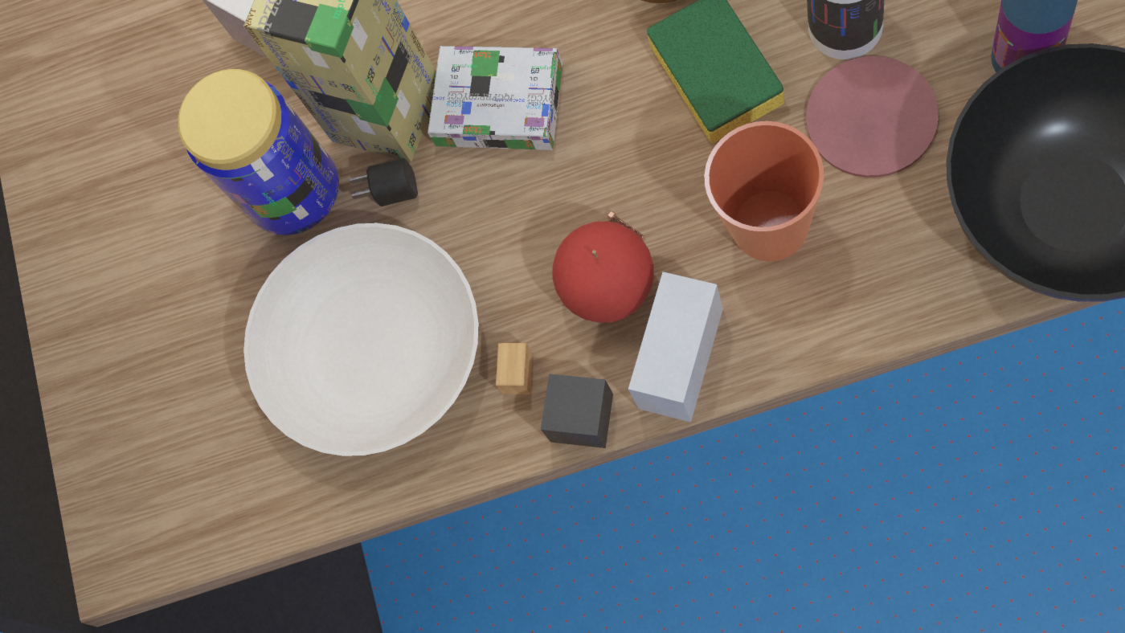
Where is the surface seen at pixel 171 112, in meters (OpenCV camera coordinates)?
(-0.310, -0.162, 1.262)

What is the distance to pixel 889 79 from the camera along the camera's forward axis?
1164mm

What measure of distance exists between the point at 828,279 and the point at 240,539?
46.1 cm

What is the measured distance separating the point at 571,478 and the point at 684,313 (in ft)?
3.16

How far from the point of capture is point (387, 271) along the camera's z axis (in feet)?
3.87

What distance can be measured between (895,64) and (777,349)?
232 millimetres

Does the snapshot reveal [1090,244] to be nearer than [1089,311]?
Yes

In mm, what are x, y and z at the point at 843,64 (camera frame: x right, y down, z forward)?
(207, -186, 1173)

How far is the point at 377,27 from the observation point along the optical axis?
3.562 ft

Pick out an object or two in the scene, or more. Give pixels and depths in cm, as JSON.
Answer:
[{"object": "box", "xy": [496, 97], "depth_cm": 118.7}]

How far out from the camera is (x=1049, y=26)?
1.06 m

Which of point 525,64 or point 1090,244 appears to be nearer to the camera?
point 1090,244

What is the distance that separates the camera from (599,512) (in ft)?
6.56

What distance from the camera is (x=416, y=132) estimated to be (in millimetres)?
1207

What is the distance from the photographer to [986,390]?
196.5 cm

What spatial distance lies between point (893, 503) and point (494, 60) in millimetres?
970

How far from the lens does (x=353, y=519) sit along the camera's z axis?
1.14 m
